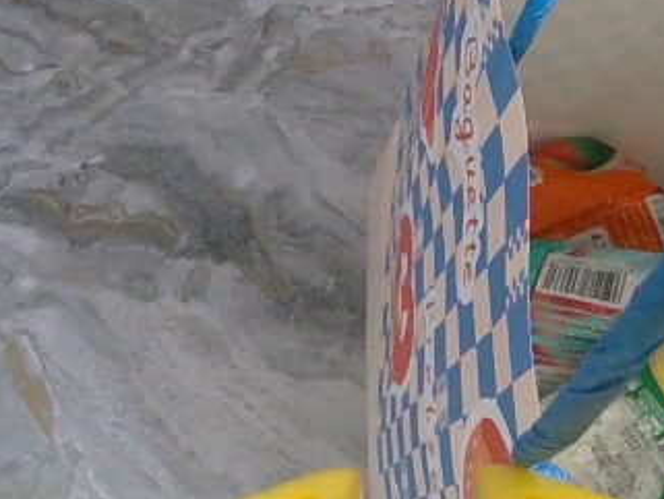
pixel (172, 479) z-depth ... 14.5 inches
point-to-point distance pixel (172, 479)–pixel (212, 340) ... 2.5 inches
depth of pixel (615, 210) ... 14.0 inches
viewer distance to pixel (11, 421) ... 14.5 inches
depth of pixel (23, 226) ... 15.7 inches
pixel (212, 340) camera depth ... 15.4 inches
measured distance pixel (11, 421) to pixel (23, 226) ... 3.6 inches
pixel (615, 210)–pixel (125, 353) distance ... 9.2 inches
